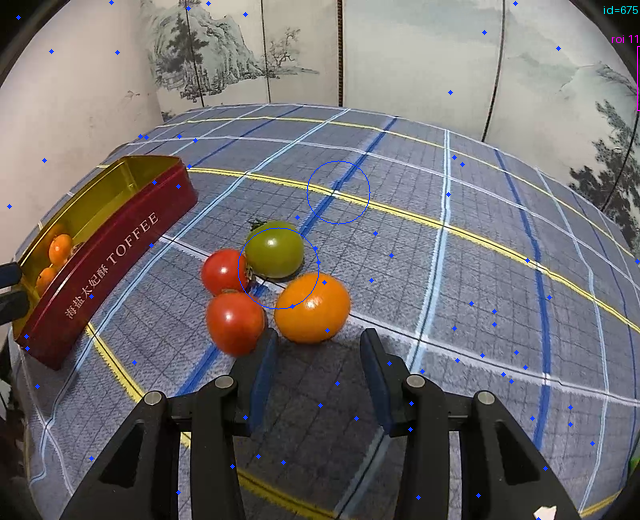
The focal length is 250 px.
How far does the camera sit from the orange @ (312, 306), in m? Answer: Depth: 0.113 metres.
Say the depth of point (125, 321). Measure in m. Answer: That's 0.139 metres.
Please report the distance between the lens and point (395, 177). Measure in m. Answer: About 0.243 metres.
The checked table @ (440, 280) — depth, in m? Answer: About 0.156 metres.
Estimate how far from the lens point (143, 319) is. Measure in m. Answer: Roughly 0.140 metres from the viewpoint.
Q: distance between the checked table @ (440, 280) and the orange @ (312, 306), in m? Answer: I get 0.098 metres.
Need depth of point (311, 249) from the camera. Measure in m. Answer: That's 0.176 metres.
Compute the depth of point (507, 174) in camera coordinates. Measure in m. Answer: 0.274 metres from the camera.
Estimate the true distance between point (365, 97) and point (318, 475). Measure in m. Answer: 0.896 metres or so.
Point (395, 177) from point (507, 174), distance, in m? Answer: Approximately 0.217 metres.
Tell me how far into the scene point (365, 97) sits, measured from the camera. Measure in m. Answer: Roughly 0.656 metres.
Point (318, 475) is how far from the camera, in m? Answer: Its depth is about 0.087 metres.
